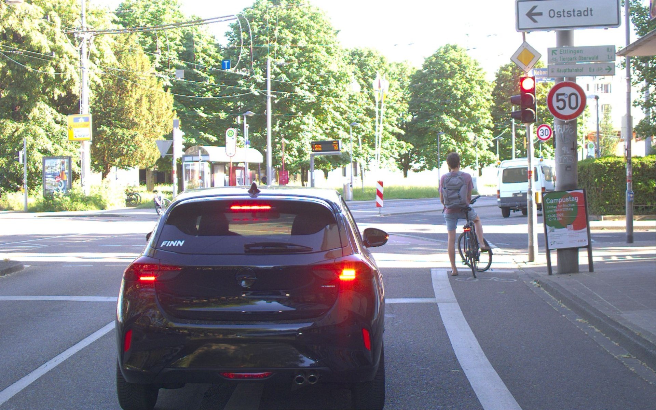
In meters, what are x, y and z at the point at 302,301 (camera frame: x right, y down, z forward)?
(-0.14, 0.59, 6.97)

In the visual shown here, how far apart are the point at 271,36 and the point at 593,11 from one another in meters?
57.3

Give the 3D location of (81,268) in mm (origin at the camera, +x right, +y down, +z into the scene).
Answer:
(-3977, 1098, 19090)

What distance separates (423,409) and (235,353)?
153 centimetres

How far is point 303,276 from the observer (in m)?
6.95

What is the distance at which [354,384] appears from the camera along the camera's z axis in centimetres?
702

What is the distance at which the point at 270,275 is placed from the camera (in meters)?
6.97

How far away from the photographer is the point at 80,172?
56251mm

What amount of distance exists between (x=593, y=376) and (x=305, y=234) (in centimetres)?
310

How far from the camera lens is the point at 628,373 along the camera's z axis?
9.16 m

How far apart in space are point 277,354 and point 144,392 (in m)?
0.94

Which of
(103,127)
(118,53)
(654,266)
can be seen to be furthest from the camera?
(118,53)

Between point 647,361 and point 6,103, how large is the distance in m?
55.2

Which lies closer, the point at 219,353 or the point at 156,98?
the point at 219,353

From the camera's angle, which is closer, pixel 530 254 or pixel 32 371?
pixel 32 371

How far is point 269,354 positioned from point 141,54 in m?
58.3

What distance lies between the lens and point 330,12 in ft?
248

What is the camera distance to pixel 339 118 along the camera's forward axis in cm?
7746

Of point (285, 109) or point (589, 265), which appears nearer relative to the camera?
point (589, 265)

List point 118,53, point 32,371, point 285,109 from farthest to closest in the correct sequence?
point 285,109 > point 118,53 > point 32,371

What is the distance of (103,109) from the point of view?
2479 inches

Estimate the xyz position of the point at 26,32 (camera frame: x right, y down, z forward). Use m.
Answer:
(-15.65, -8.72, 61.14)

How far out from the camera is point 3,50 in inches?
2315
